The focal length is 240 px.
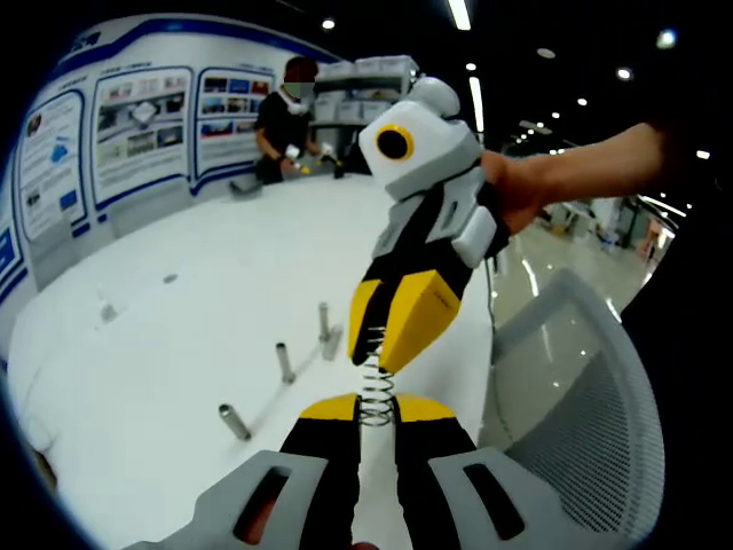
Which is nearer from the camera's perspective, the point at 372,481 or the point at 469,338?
the point at 372,481

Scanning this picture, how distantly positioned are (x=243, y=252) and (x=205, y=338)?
27.7 centimetres

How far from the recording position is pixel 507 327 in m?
0.334

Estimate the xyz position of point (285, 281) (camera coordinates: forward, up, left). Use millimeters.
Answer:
(429, -2, 155)

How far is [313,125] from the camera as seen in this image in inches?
92.40

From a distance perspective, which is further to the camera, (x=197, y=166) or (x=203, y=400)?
(x=197, y=166)

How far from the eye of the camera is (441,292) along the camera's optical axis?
0.353ft

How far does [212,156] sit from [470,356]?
248.6 cm

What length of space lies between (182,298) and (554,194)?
1.837ft

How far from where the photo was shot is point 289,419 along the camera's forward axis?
8.32 inches

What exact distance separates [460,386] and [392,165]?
25.6cm

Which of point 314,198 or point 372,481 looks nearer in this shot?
point 372,481

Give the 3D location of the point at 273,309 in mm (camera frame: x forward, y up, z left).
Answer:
(356, -46, 151)

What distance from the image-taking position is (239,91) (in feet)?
5.176

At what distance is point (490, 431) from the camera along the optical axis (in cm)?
23.7

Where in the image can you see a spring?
[373, 372]

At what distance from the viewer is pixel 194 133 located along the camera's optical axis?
55.72 inches

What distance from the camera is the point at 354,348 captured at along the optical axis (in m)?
0.119
